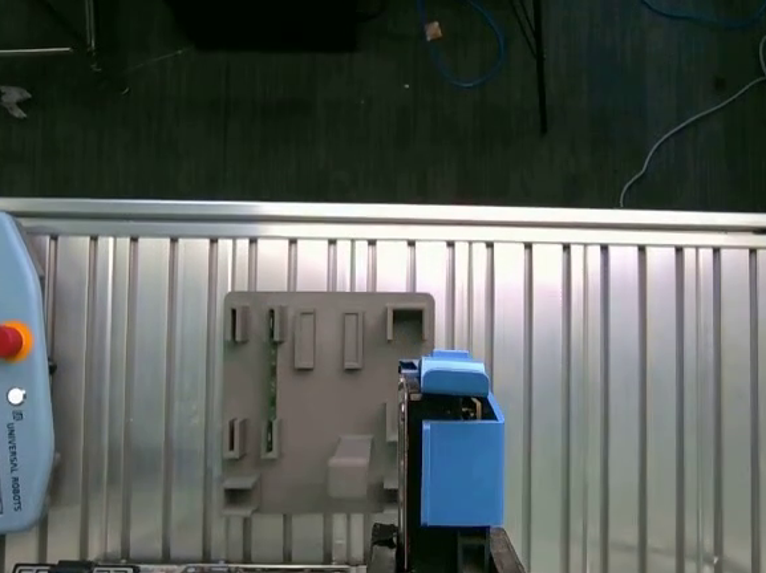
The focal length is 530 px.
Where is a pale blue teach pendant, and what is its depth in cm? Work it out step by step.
Position in the image: (9, 385)
Opposite edges: (19, 228), (19, 531)
Apparent size = 531 − 228 = 303 px
Physical size ≈ 27.5 cm
Distance from the camera = focal length × physical size ÷ apparent size = 530 × 27.5 ÷ 303 = 48.1 cm
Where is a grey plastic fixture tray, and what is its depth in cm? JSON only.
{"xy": [323, 398], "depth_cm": 51.4}
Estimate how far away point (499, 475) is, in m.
0.12
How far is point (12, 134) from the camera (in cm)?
132.2
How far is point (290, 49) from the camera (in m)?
1.36
